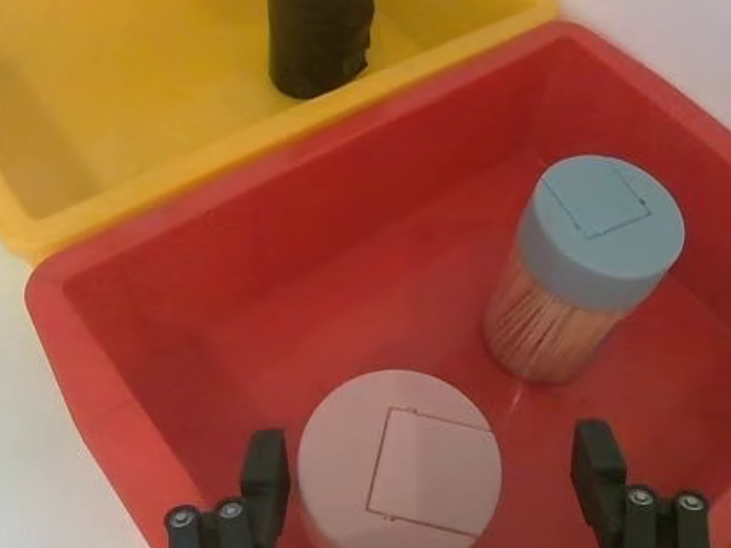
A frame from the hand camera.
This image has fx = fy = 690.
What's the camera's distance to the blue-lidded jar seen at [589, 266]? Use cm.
about 20.1 cm

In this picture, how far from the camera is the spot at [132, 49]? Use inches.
about 13.9 in

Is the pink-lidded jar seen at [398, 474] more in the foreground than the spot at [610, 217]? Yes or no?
yes

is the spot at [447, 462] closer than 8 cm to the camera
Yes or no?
no

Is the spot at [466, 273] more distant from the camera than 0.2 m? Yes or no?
yes

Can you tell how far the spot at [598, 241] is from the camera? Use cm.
about 20.5 cm

